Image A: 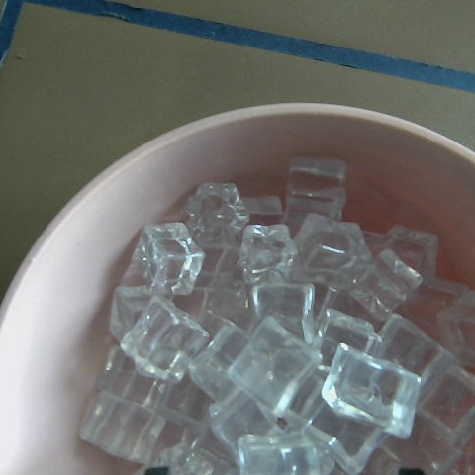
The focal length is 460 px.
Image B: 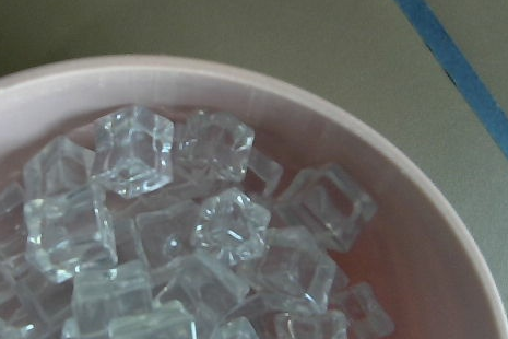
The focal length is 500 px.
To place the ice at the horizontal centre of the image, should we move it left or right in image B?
Right
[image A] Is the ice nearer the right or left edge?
Left
